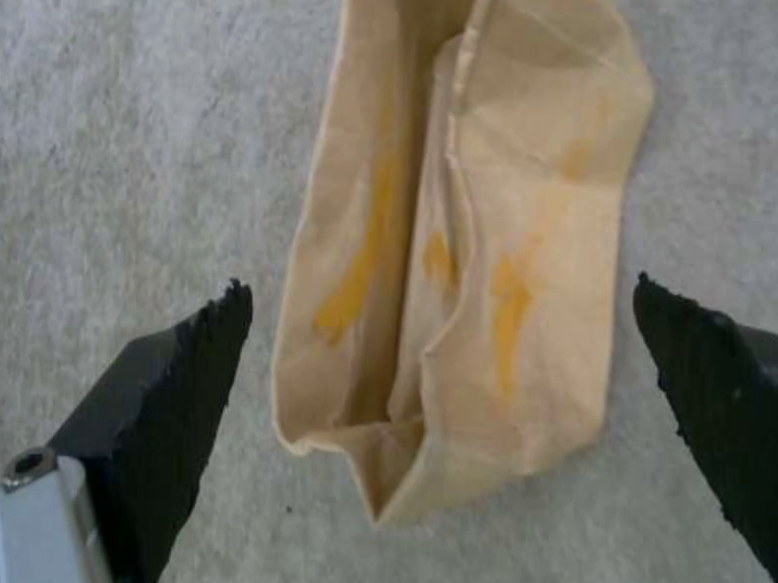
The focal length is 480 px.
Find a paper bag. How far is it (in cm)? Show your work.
Location: (466, 245)
Edges: (304, 209), (617, 257)
Apparent size = sqrt((617 - 304)**2 + (257 - 209)**2) = 317 px
Physical size ~ 12.3 cm
Depth = focal length * physical size / apparent size = 480 * 12.3 / 317 = 18.6 cm
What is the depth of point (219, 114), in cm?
26.8
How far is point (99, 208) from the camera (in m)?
0.30
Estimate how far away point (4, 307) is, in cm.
32.4
